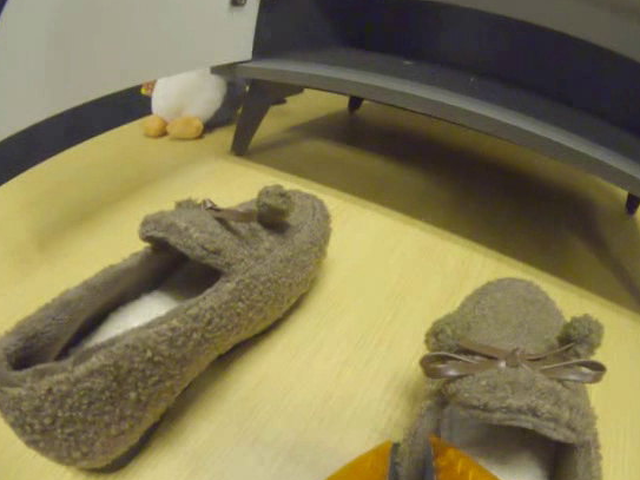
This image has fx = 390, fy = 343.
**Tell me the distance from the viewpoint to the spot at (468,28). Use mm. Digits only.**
414

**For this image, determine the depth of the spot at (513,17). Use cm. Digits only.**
36.9

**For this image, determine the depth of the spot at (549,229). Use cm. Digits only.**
32.6

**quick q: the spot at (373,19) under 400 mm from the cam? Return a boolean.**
False

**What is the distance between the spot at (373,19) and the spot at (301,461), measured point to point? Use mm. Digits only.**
594

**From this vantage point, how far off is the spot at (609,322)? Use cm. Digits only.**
22.3

